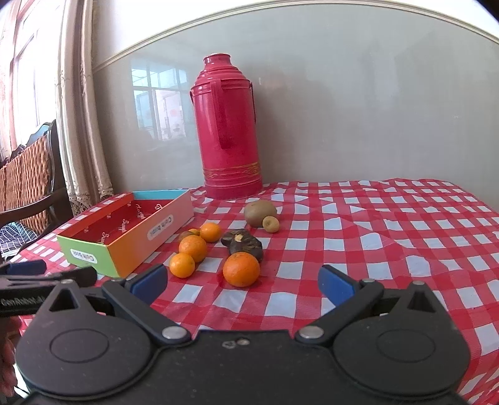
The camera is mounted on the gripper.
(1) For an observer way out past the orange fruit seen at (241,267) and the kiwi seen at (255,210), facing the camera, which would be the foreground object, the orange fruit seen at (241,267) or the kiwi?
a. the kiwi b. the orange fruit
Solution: a
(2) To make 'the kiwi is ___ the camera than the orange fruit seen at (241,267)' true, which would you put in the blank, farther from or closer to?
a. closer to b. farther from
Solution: b
